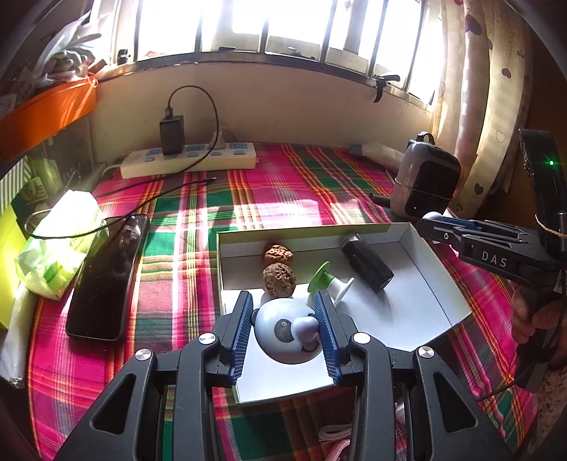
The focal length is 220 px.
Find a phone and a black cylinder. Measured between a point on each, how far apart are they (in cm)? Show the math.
Phone: pixel (106, 277), depth ≈ 17.1 cm
Black cylinder: pixel (367, 262), depth ≈ 21.0 cm
Offset across the image ≈ 27.0 cm
Depth offset = 21.0 - 17.1 = 3.9 cm
Distance = √(offset across the image² + depth offset²) = √(27.0² + 3.9²) = 27.3 cm
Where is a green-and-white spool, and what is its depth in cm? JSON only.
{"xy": [328, 280], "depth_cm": 18.6}
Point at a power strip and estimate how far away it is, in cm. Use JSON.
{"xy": [188, 160], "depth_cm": 33.1}
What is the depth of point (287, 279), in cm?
18.0
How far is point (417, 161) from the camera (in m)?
0.259
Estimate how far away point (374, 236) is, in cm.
25.5
